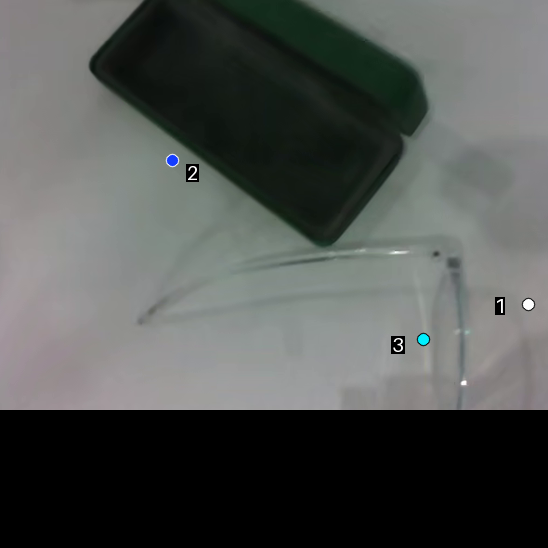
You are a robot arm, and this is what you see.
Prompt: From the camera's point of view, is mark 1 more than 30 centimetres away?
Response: no

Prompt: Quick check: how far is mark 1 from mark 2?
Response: roughly 18.4 centimetres

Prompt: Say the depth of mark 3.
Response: Looks like 24.9 centimetres.

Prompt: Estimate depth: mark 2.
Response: Its depth is about 29.3 centimetres.

